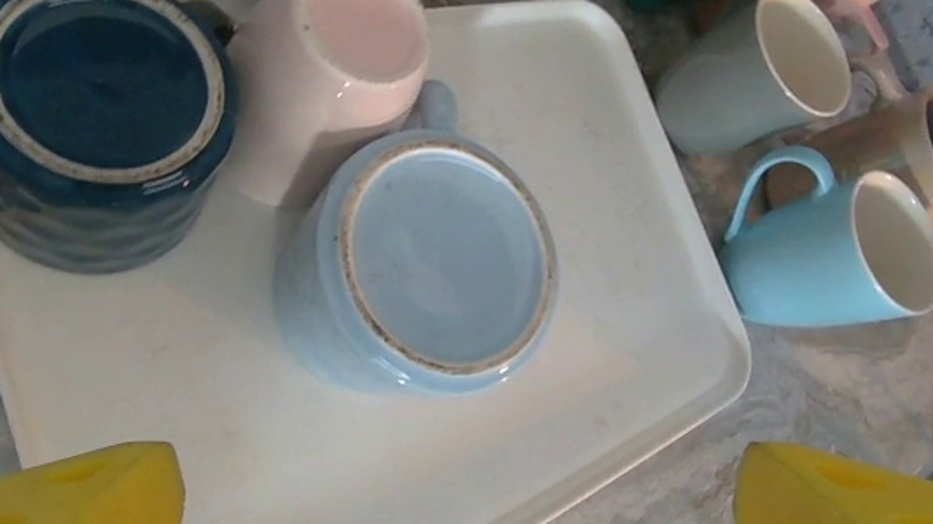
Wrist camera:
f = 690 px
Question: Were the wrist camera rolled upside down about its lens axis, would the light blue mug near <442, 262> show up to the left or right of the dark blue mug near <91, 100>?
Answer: Left

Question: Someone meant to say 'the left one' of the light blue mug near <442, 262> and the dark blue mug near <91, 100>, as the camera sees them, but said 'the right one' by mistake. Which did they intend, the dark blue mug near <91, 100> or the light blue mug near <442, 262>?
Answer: The dark blue mug

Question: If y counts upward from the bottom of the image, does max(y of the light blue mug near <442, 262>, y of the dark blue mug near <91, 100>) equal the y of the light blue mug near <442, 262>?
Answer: No

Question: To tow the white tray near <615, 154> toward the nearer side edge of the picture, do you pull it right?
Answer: Yes

